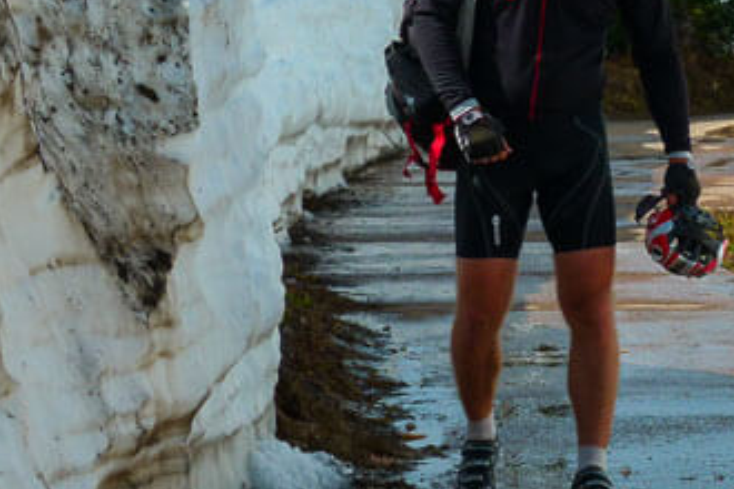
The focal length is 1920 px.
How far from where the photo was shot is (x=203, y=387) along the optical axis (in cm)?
471

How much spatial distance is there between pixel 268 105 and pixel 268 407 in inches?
191

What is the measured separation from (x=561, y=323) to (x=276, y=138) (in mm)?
3061

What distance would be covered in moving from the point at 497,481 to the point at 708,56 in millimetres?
18549

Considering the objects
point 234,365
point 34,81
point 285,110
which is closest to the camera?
point 34,81

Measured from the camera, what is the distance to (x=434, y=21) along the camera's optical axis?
5.09 meters

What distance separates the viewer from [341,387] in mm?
6672

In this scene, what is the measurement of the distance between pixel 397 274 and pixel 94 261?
17.0 feet

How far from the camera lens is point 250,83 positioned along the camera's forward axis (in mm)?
5677

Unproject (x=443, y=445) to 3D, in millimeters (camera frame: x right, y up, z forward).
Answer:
(240, -625, 6023)

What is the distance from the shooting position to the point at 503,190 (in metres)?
5.13

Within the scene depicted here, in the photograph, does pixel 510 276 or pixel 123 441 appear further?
pixel 510 276

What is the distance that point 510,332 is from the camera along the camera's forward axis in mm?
7905

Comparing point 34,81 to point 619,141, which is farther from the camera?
point 619,141

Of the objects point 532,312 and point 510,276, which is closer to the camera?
point 510,276

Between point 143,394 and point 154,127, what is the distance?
628mm

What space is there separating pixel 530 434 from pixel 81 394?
2.22m

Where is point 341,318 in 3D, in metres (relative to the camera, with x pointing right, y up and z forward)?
(-0.11, -0.31, 8.16)

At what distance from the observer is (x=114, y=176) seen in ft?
14.6

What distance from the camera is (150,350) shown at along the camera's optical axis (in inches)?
175

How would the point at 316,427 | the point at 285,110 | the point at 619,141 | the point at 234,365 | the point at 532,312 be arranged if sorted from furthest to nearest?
the point at 619,141 → the point at 285,110 → the point at 532,312 → the point at 316,427 → the point at 234,365

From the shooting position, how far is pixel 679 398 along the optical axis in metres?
6.64

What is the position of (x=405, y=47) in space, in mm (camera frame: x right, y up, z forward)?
(106, 539, 5260)
